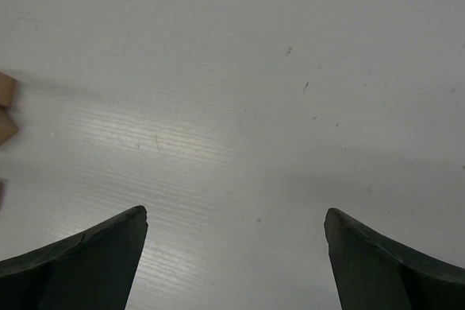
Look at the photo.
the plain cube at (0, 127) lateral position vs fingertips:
22 centimetres left.
